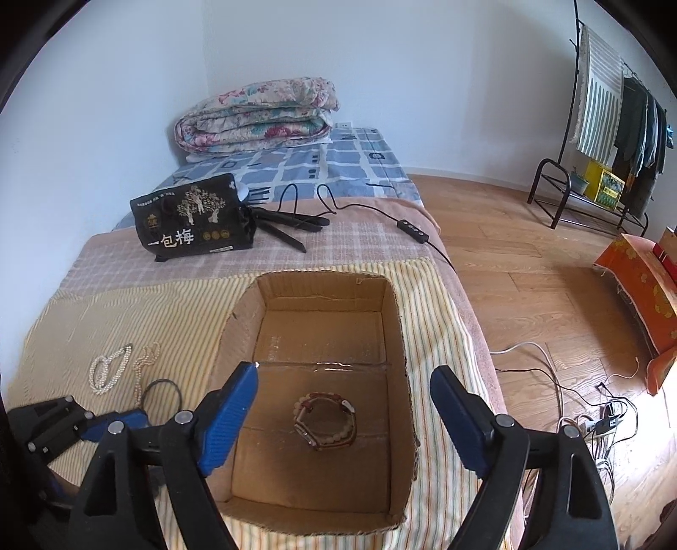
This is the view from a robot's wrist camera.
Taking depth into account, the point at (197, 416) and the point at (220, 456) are 1.5 cm apart.
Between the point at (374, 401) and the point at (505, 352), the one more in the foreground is the point at (374, 401).
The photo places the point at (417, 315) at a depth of 33.4 cm.
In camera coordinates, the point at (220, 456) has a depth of 6.6 cm.
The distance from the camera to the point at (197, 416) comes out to 7.0 cm.
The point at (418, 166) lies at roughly 150.6 cm from the camera.
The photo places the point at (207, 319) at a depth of 33.8 cm.
